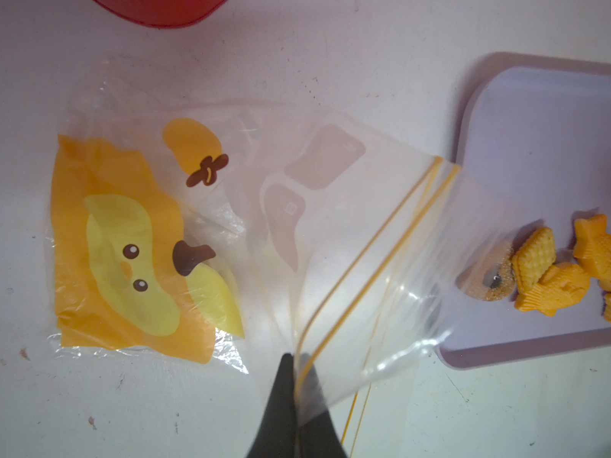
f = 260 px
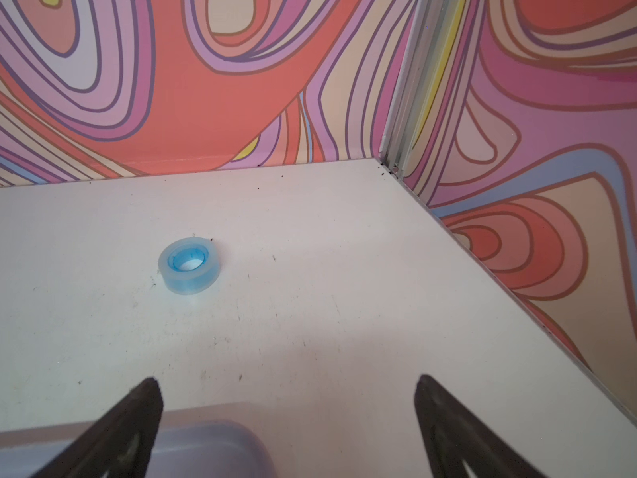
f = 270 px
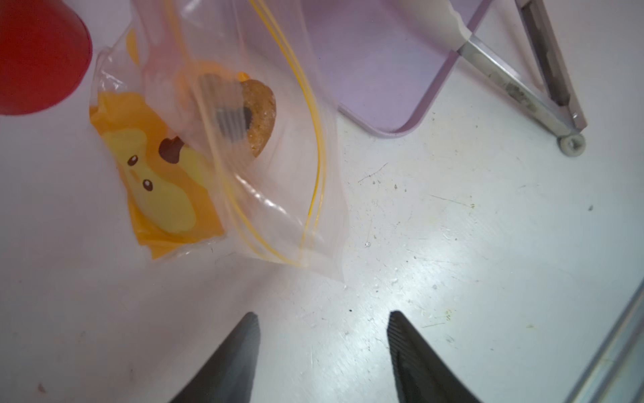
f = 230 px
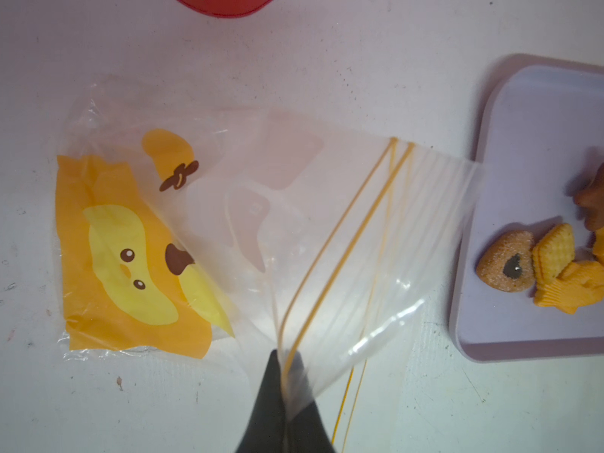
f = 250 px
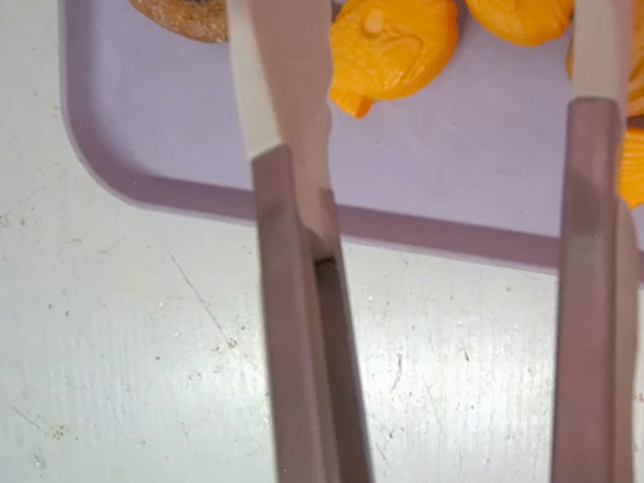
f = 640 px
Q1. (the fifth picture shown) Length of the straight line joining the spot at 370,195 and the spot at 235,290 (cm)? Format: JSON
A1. {"value_cm": 6.7}

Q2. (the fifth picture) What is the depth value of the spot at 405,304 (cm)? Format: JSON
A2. {"value_cm": 24.6}

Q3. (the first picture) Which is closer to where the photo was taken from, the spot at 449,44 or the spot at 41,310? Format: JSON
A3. {"value": "spot at 41,310"}

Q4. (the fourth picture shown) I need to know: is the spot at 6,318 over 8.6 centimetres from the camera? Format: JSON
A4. {"value": true}

